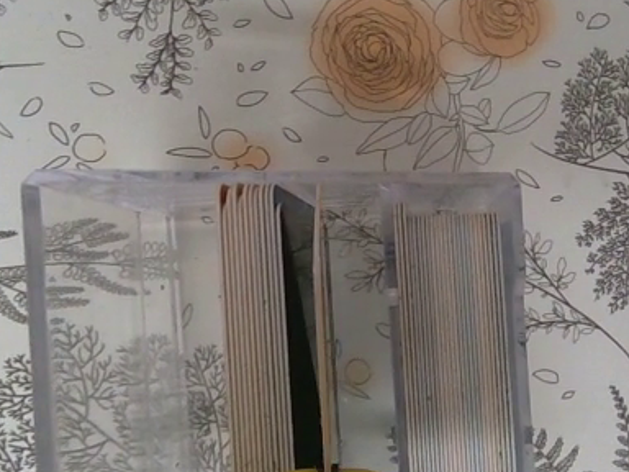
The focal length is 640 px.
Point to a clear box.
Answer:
[104, 359]

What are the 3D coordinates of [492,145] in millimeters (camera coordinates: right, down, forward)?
(54, -27, 193)

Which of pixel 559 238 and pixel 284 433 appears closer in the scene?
pixel 284 433

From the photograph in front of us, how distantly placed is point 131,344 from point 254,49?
3.44 inches

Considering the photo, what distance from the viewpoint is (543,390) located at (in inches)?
7.49

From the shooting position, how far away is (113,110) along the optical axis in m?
0.173

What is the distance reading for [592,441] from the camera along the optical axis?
0.630ft

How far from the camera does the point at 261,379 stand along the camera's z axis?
0.103 metres

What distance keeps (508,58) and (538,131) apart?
2.4cm

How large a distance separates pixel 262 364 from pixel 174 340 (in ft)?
0.247

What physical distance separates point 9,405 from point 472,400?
11.8cm

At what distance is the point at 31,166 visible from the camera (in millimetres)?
167

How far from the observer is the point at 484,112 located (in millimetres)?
194

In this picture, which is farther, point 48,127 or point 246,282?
point 48,127

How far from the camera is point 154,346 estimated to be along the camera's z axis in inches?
6.64

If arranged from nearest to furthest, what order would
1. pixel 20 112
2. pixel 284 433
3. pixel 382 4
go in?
1. pixel 284 433
2. pixel 20 112
3. pixel 382 4

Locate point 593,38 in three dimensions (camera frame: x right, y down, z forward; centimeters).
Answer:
(8.9, -6.3, 20.3)

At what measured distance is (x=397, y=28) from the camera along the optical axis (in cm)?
19.0

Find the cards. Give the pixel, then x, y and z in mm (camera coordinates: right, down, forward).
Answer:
(452,343), at (24, 19, 110)
